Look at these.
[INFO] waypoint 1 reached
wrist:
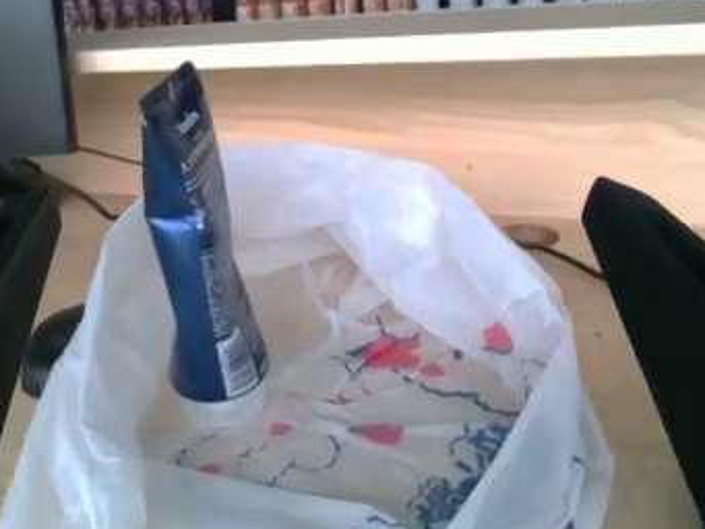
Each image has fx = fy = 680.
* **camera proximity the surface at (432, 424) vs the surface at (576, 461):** surface at (576, 461)
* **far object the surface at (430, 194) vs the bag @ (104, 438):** surface at (430, 194)
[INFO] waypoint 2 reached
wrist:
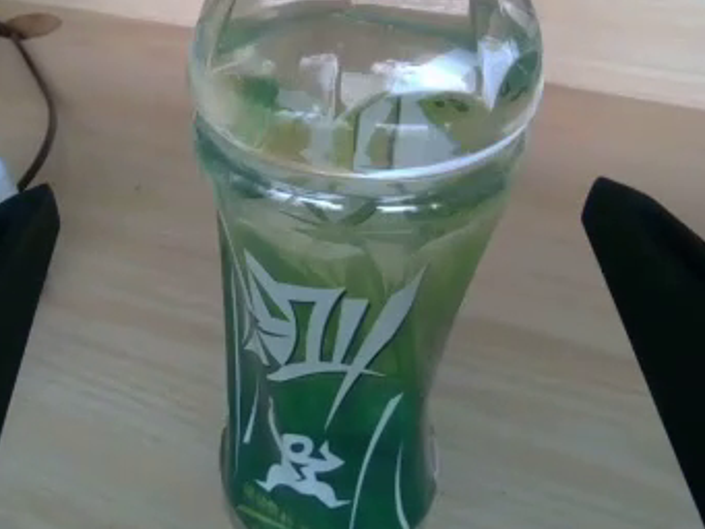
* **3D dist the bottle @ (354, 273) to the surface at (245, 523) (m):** 0.12
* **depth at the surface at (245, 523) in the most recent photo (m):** 0.21
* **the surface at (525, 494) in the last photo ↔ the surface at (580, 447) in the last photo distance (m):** 0.03
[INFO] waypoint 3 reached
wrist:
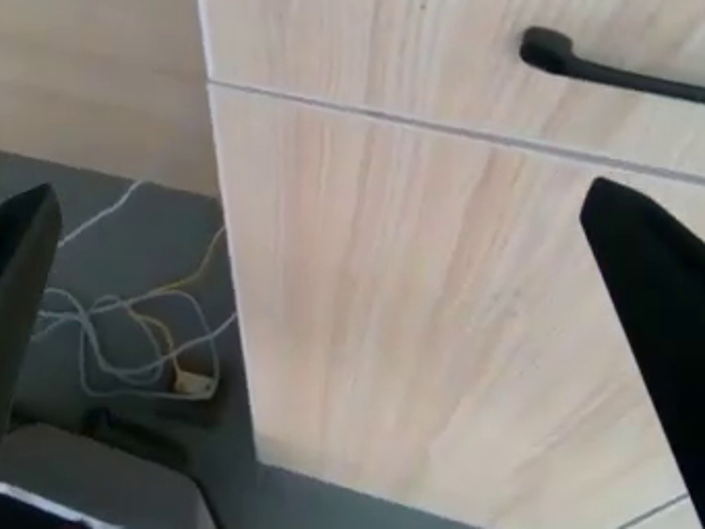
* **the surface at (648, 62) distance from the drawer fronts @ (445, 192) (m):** 0.15
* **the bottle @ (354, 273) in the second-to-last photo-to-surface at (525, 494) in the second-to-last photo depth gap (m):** 0.12
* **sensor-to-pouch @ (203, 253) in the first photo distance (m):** 0.31
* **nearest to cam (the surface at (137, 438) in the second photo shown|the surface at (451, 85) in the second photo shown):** surface at (451, 85) in the second photo shown
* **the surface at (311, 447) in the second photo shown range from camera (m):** 0.17
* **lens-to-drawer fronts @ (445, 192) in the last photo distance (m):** 0.44
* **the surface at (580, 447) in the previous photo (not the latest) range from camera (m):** 0.26
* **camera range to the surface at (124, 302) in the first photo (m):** 0.34
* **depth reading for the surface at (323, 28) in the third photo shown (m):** 0.33
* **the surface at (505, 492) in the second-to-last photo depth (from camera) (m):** 0.24
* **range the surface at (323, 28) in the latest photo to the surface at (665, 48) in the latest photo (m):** 0.16
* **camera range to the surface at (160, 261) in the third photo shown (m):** 1.20
